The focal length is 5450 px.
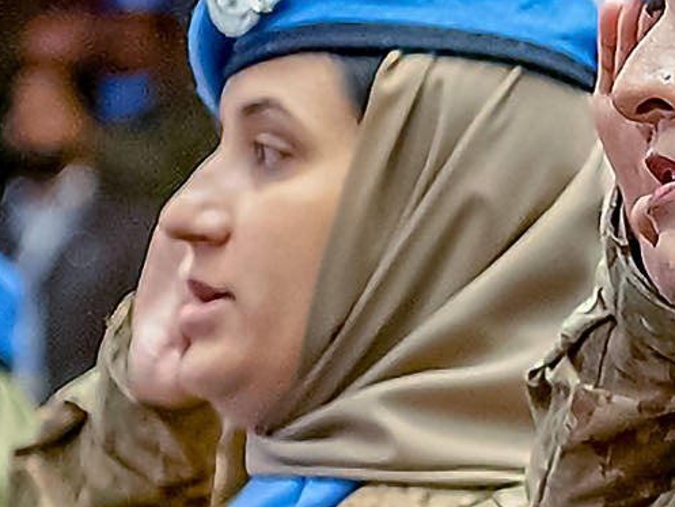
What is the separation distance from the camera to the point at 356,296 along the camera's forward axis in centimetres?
432

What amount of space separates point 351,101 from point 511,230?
0.18m

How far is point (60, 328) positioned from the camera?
8336 millimetres

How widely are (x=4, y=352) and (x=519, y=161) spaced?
1.98m

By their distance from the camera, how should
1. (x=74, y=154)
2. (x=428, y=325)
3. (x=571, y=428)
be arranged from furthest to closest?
(x=74, y=154) → (x=428, y=325) → (x=571, y=428)

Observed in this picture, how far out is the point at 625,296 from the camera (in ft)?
11.4

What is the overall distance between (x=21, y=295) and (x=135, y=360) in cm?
189

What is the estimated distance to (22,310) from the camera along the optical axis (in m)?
6.68

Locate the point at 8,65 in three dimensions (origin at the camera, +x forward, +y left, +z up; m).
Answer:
(9.68, 0.58, 0.33)

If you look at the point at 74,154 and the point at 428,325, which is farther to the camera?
the point at 74,154

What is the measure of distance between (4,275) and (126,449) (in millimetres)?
1190

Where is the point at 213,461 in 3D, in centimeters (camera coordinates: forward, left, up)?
(510, 12, -19)

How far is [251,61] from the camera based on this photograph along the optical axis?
4477 millimetres

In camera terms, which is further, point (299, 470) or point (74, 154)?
point (74, 154)

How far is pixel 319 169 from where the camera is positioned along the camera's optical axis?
433 centimetres

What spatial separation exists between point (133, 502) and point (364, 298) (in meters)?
0.87

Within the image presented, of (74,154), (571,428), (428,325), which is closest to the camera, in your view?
(571,428)

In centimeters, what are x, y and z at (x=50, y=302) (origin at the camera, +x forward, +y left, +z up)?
(848, 45, -8)

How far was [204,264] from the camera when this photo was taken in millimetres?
4350

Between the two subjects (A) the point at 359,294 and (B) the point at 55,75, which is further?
(B) the point at 55,75

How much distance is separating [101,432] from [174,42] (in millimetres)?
3986

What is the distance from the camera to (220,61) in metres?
4.63

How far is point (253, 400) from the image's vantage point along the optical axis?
4.36m
